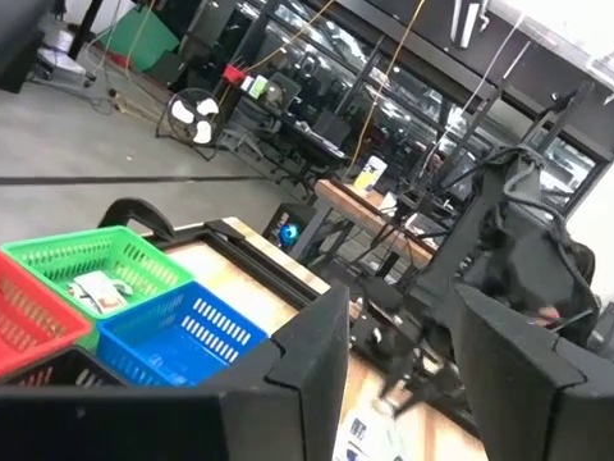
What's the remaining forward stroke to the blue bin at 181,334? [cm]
31.0 cm
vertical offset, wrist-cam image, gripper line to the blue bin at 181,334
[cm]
21.5 cm down
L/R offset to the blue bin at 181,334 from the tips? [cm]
22.3 cm left
